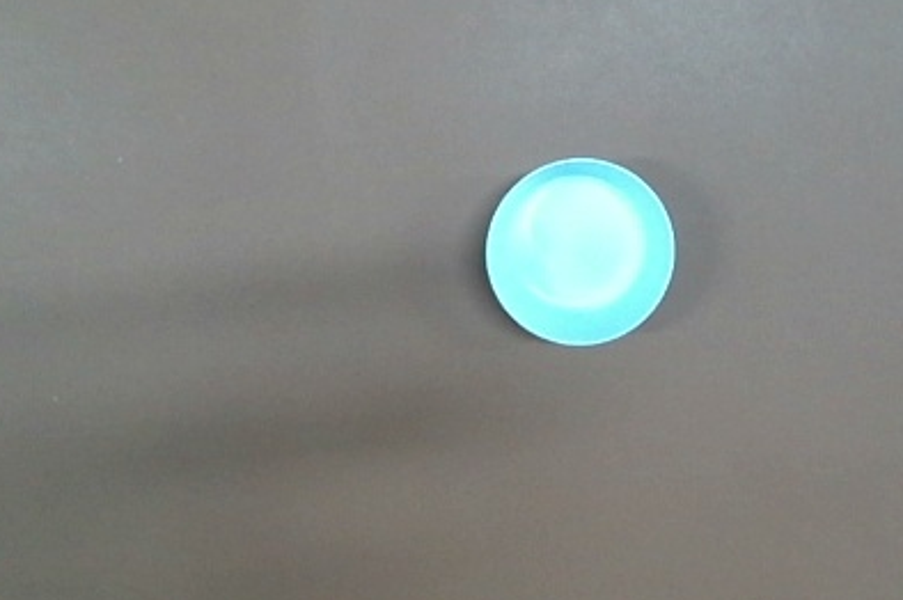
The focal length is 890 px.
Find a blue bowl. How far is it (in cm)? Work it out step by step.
Position in the image: (580, 239)
Edges: (487, 251), (672, 251)
Size in pixels = 672 - 487 = 185 px
True size ≈ 12.3 cm
Depth = focal length × true size / size in pixels = 890 × 12.3 / 185 = 59.2 cm
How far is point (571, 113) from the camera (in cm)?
58.9
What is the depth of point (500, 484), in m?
0.643
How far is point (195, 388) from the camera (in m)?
0.631
